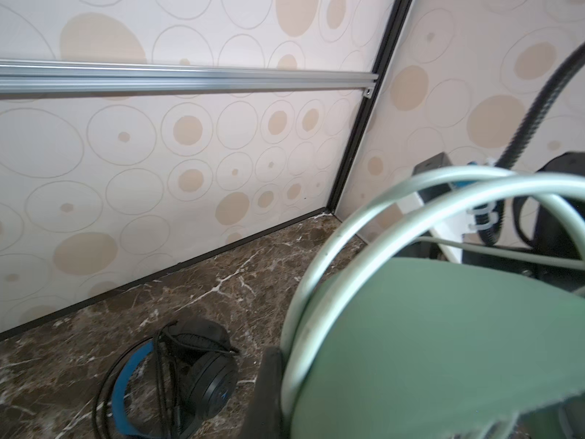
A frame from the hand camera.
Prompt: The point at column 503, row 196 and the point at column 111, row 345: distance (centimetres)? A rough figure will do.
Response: 62 centimetres

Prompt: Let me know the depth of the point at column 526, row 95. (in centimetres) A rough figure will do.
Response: 51 centimetres

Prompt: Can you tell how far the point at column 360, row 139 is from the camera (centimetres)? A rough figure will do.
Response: 82 centimetres

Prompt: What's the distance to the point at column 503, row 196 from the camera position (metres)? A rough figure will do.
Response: 0.07 metres

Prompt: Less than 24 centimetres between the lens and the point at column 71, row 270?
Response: Nope

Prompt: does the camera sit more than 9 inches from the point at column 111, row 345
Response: Yep

